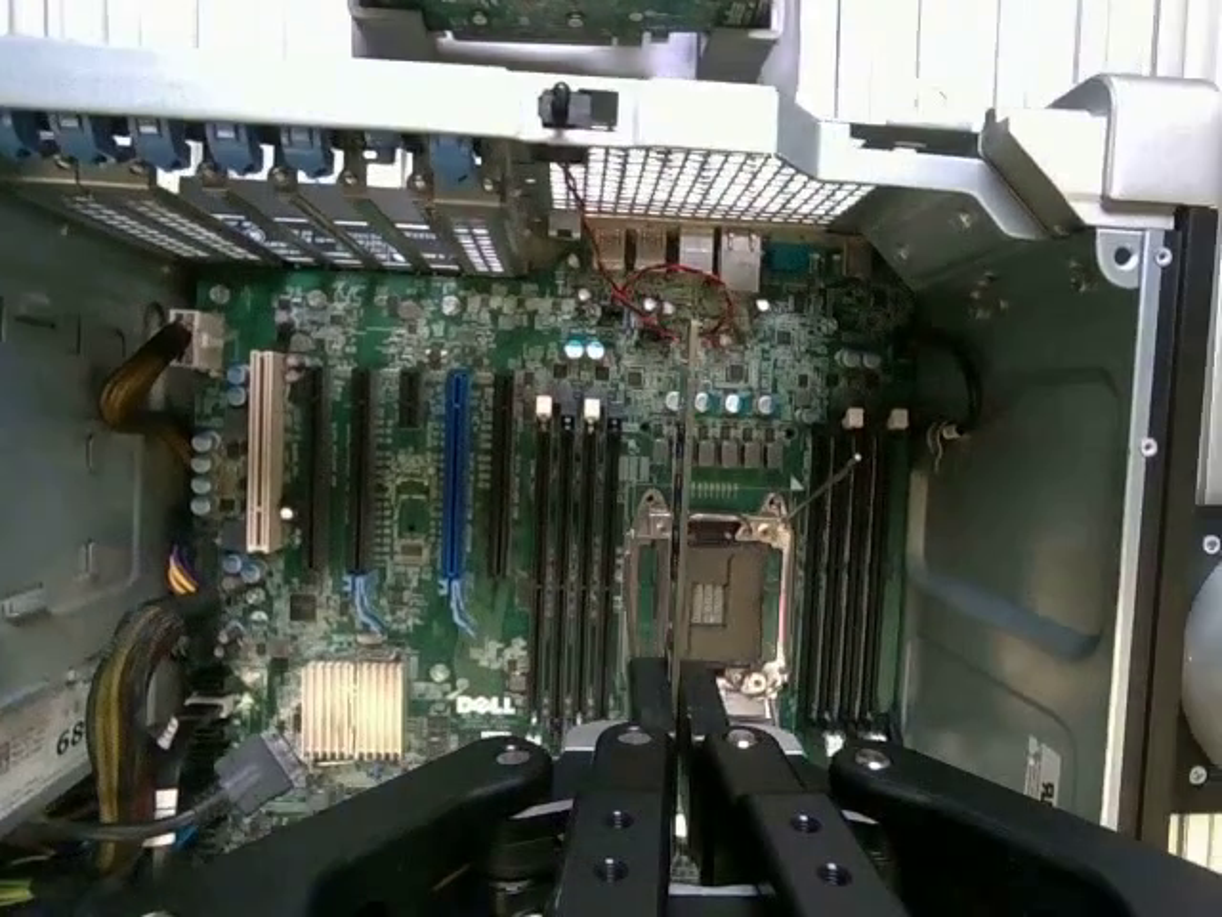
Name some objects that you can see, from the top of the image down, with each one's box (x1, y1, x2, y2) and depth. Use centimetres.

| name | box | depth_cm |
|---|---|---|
| green circuit board | [197, 246, 911, 839] | 33.6 |
| black yellow cable bundle | [99, 323, 191, 464] | 26.2 |
| black memory slot | [348, 367, 374, 573] | 32.5 |
| black memory slot | [298, 367, 330, 573] | 33.0 |
| black expansion slot | [397, 369, 424, 430] | 32.7 |
| blue expansion slot | [441, 371, 472, 585] | 32.7 |
| black memory slot | [487, 373, 514, 579] | 32.5 |
| black memory slot | [548, 415, 575, 728] | 33.9 |
| black memory slot | [529, 416, 554, 713] | 33.9 |
| black memory slot | [590, 418, 622, 718] | 34.1 |
| black memory slot | [573, 424, 600, 714] | 33.9 |
| black memory slot | [802, 428, 832, 722] | 34.6 |
| black memory slot | [863, 432, 903, 720] | 34.3 |
| black memory slot | [846, 434, 880, 726] | 34.5 |
| black memory slot | [829, 439, 857, 726] | 34.6 |
| black yellow cable bundle | [86, 604, 185, 873] | 25.8 |
| black cable connector | [31, 732, 304, 842] | 26.5 |

